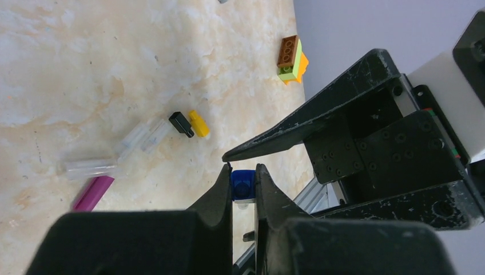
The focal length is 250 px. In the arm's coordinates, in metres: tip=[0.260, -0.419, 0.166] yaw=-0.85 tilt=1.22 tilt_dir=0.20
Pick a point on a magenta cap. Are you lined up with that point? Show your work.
Magenta cap: at (98, 186)
Going straight down, the gripper lands at: (121, 164)
Offset right in the image ≈ -0.023 m
Offset up in the image ≈ -0.018 m
Image right, in the arm's axes = (cos(yaw), sin(yaw)) = (cos(-0.85), sin(-0.85)) = (0.660, -0.751)
Image up, in the arm's axes = (-sin(yaw), cos(yaw)) = (0.751, 0.660)
Move = offset right × image right + offset up × image up = -0.023 × (0.660, -0.751) + (-0.018) × (0.751, 0.660) = (-0.029, 0.005) m
New position = tip + move = (0.260, -0.419) + (-0.029, 0.005) = (0.231, -0.414) m
Distance to move = √((-0.029)² + 0.005²) = 0.029 m
Lined up (within 0.02 m)? 0.029 ≥ 0.02, so no
